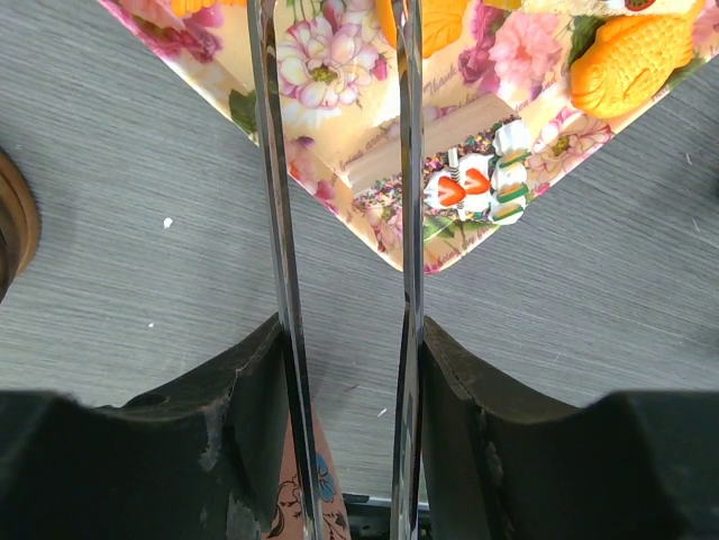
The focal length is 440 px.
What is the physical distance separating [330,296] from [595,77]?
0.158 meters

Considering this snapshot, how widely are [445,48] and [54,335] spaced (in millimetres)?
232

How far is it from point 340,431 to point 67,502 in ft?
0.921

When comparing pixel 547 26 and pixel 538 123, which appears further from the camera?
pixel 538 123

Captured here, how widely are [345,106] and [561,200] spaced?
0.411ft

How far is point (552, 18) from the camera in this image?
17.5 cm

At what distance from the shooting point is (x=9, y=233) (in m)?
0.169

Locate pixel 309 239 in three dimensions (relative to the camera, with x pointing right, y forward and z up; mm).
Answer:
(-25, 217, 15)

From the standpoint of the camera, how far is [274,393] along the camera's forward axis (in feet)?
0.362

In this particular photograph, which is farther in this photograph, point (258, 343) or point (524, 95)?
point (524, 95)

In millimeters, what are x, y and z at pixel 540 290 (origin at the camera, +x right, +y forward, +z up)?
(108, 263, -13)

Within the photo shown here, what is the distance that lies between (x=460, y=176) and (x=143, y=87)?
127mm

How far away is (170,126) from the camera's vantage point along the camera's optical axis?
178 millimetres

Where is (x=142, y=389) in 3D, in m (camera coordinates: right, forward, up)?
(-0.127, 0.253, -0.069)

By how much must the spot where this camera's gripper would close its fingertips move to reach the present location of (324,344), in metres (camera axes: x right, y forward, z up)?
(-0.019, 0.108, -0.026)

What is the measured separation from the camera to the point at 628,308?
0.934ft

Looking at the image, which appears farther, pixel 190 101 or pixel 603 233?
pixel 603 233

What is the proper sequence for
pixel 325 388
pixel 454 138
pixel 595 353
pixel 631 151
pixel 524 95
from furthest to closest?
pixel 595 353
pixel 325 388
pixel 631 151
pixel 524 95
pixel 454 138

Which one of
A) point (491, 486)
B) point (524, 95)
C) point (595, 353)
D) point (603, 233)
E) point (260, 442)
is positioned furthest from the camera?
point (595, 353)

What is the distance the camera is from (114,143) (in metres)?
0.178

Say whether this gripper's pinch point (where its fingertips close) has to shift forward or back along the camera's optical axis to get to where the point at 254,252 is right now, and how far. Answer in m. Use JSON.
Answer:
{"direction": "forward", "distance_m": 0.067}

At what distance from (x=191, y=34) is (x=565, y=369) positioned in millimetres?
298

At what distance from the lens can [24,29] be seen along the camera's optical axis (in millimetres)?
153

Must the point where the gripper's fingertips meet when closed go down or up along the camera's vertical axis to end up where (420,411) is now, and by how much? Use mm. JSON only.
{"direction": "down", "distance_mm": 21}

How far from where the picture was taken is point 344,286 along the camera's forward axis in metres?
0.236

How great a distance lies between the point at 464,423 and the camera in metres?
0.073

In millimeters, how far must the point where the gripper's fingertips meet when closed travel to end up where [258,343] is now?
45
